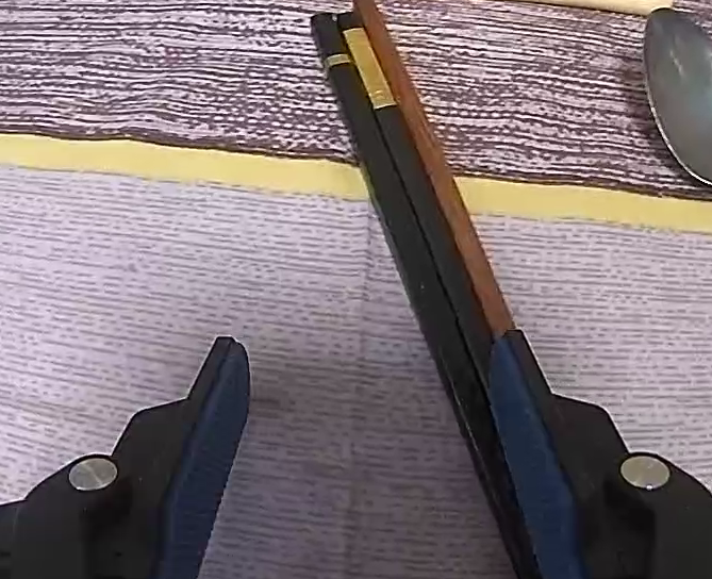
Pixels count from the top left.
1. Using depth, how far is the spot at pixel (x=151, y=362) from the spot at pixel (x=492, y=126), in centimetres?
approx. 11 centimetres
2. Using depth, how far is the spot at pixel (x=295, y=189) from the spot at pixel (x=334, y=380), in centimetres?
approx. 5 centimetres
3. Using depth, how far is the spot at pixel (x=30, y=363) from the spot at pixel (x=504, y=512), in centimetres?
approx. 10 centimetres
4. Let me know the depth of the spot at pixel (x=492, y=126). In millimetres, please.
approx. 169 millimetres
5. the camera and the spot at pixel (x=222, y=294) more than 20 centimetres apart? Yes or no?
no
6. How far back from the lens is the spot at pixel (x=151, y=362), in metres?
approx. 0.13 metres
